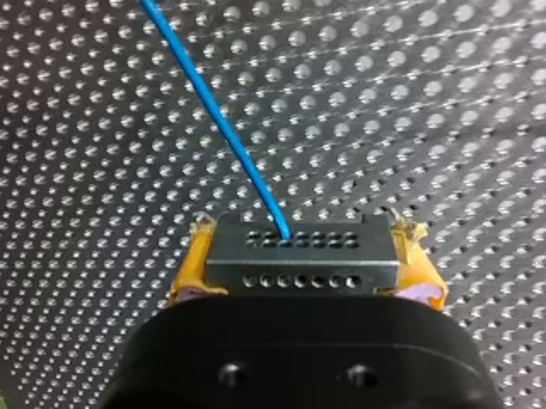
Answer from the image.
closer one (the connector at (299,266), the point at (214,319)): point at (214,319)
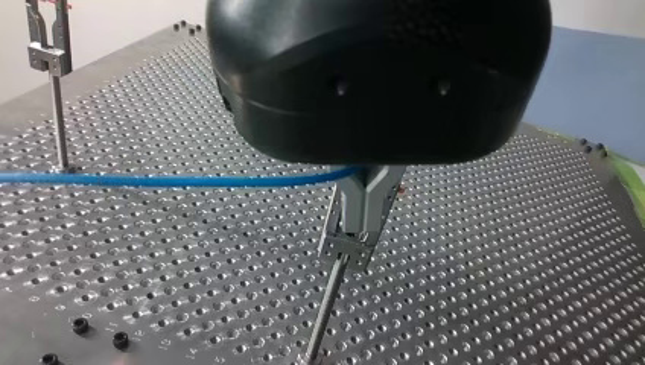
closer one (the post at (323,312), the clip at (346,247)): clip
